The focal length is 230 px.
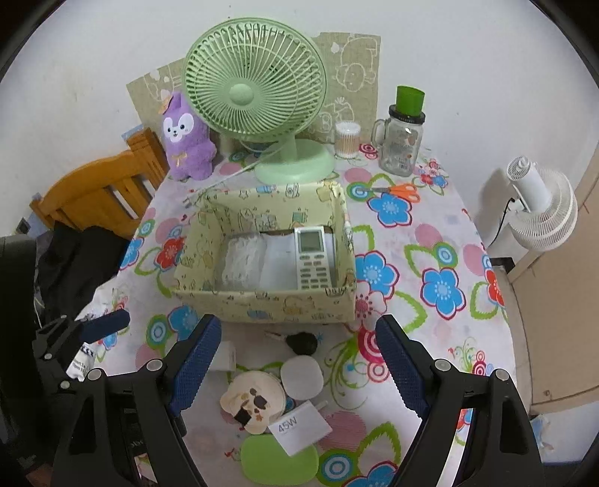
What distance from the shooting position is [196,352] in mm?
82

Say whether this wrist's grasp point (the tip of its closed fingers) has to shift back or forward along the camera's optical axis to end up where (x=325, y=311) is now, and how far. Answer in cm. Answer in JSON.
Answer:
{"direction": "forward", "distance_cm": 10.6}

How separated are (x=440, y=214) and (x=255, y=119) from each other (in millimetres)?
357

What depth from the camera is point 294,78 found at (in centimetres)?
22.3

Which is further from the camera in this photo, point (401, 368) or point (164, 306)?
point (164, 306)

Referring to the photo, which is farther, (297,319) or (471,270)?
(471,270)

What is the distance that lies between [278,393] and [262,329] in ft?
0.291

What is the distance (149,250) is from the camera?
15.41 inches

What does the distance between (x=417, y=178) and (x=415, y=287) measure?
265mm

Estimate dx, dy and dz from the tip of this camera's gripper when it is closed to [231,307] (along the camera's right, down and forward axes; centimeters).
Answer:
(-7.1, 1.8, 10.6)

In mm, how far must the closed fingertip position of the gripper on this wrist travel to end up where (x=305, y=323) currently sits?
170

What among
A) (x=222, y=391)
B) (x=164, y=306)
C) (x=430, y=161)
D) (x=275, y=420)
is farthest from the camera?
(x=430, y=161)

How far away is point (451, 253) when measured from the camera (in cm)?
32.3

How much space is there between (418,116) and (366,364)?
1.356 ft

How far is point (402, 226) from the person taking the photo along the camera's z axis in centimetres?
36.1

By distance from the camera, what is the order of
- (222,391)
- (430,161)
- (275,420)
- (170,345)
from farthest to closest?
(430,161) → (170,345) → (222,391) → (275,420)

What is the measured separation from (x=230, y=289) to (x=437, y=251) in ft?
1.078

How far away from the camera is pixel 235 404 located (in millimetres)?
231

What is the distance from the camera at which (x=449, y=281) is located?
0.296 meters

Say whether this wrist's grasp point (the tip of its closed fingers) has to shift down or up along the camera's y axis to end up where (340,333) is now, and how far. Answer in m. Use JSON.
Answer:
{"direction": "down", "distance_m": 0.062}

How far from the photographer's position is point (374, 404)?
22.4cm

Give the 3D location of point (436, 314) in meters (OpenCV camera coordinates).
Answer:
(0.194, 0.081, 0.273)

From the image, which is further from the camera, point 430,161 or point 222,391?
point 430,161

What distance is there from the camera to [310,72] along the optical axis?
22.2cm

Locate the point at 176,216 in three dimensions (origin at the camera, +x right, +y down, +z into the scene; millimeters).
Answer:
(-256, -84, 433)

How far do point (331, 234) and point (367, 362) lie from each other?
0.193 metres

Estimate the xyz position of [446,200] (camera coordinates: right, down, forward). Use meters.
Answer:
(0.301, -0.112, 0.386)
